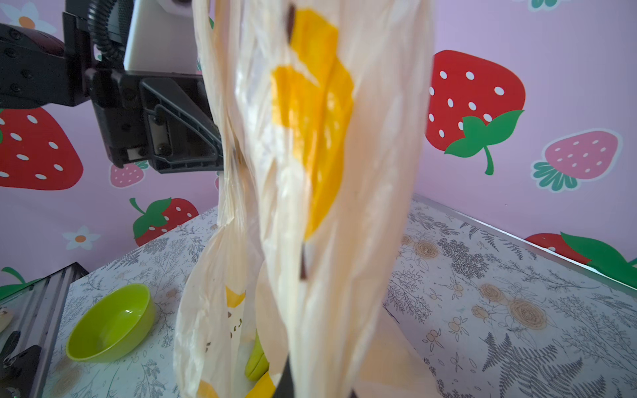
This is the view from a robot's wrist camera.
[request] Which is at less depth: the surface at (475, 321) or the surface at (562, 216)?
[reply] surface at (475, 321)
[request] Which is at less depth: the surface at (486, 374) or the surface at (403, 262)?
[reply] surface at (486, 374)
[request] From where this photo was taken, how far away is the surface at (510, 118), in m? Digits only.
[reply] 0.356
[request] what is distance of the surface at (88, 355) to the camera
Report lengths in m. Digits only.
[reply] 0.335
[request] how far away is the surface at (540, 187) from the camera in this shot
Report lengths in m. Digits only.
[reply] 0.361
